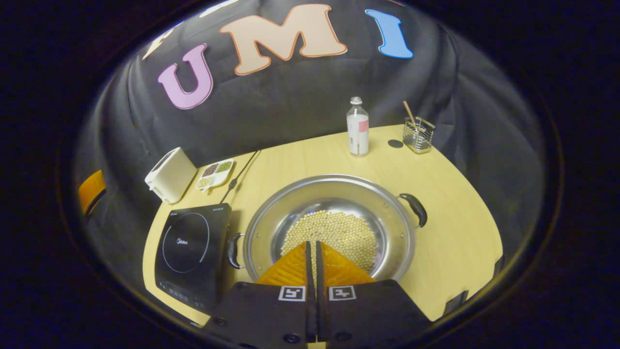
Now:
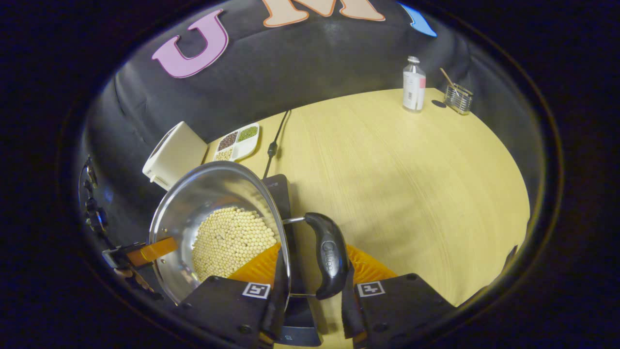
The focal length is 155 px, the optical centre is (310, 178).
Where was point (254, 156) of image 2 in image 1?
[223, 186]
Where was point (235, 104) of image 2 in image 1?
[218, 141]
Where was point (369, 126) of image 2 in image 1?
[307, 170]
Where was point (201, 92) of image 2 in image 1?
[194, 127]
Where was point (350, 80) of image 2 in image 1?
[309, 125]
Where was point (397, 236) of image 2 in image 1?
hidden
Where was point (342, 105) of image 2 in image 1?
[298, 148]
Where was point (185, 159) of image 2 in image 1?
[178, 178]
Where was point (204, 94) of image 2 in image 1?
[195, 129]
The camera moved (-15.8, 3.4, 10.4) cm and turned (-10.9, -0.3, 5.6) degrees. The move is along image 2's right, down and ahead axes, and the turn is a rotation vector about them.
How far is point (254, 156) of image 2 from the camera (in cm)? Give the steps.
Match in image 1: (223, 186)
Lens distortion: too large to triangulate
Depth ≈ 38.2 cm
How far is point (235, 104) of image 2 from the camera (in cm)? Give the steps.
Match in image 1: (218, 141)
Lens distortion: too large to triangulate
Depth ≈ 40.9 cm
